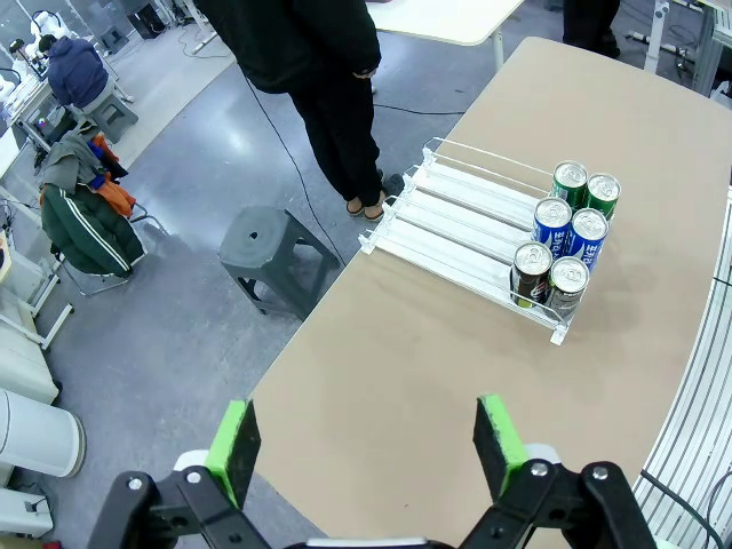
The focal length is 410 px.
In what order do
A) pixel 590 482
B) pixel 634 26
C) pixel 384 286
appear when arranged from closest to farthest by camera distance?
1. pixel 590 482
2. pixel 384 286
3. pixel 634 26

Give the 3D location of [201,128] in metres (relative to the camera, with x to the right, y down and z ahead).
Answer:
(-1.201, -1.066, 2.668)

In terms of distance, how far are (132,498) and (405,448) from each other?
0.54 m

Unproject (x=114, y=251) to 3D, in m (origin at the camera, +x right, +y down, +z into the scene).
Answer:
(-1.313, -0.132, 1.849)

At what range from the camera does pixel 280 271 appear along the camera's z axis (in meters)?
1.46

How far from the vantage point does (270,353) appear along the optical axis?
171.0 cm

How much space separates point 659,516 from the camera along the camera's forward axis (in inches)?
19.45

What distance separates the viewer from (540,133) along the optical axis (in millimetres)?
758

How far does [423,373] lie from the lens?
0.61 metres

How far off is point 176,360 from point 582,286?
1.84m

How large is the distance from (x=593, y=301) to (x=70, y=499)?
2520mm

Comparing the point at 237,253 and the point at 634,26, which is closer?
the point at 237,253

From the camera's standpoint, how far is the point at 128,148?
292.7cm

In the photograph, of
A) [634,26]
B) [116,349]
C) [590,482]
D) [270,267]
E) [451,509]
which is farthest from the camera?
[634,26]

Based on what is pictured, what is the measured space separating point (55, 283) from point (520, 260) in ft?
10.19

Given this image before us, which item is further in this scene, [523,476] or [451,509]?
[451,509]

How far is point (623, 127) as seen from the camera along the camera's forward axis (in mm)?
713

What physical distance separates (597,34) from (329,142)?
1599 mm

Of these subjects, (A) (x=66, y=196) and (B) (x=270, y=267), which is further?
(A) (x=66, y=196)

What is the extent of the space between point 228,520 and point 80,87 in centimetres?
364.1

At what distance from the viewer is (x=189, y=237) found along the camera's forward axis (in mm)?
2177

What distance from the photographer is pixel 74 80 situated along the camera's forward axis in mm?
2396

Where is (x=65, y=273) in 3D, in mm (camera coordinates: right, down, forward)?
(-2192, -19, 2409)
